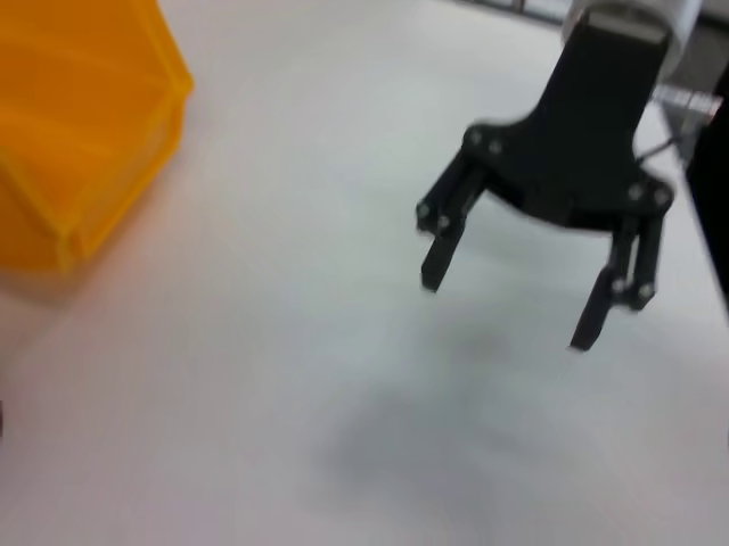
<question>So how far is the point at (703, 271) from the point at (227, 124)? Answer in centimetres. A rough figure will do. Leave out the unit.</question>
<answer>34</answer>
<question>Report the depth value at the point at (357, 267). Answer in centimetres. A rough figure will do. Leave out the unit.</question>
<answer>41</answer>
<question>Give an estimate of the distance between the point at (305, 201) and the point at (85, 38). Answer in centimetres. A rough figure will do. Leave out the unit.</question>
<answer>15</answer>
<question>Between the point at (161, 61) and the point at (171, 458), which is nearer the lens?</question>
<answer>point at (171, 458)</answer>
<question>How far is the point at (227, 124) from me, looking through this camera? Answer in centimetres. A rough figure will do. Leave out the unit.</question>
<answer>48</answer>
<question>camera distance: the point at (85, 38) less than the point at (305, 201)? Answer yes or no.</question>
<answer>Yes</answer>
<question>does the point at (703, 271) exceed 70 cm in distance from the camera
Answer yes or no.</question>
<answer>No</answer>
